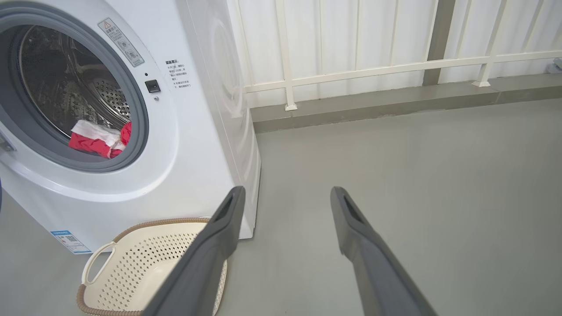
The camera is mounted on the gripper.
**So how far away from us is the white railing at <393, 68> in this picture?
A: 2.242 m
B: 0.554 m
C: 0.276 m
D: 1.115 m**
D: 1.115 m

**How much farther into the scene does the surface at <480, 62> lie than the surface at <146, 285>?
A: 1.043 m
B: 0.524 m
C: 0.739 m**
B: 0.524 m

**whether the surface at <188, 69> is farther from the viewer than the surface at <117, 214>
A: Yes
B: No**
B: No

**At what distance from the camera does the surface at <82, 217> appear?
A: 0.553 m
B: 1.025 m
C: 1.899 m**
A: 0.553 m

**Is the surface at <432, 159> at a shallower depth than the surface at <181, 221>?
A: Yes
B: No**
B: No

